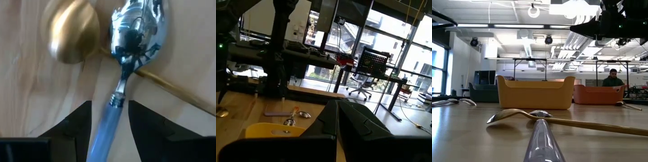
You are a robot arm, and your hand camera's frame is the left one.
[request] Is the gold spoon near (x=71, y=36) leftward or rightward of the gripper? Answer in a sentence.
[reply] Compared with the jaws, the gold spoon near (x=71, y=36) is off to the left.
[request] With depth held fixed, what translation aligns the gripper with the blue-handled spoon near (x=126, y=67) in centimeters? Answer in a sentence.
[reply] To center the blue-handled spoon near (x=126, y=67) on the tool axis, the gripper moves 0.8 cm to the right and 3.2 cm up.
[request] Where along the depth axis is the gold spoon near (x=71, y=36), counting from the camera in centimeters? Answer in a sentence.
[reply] From where the picture was taken, the gold spoon near (x=71, y=36) is about 8.3 cm away.
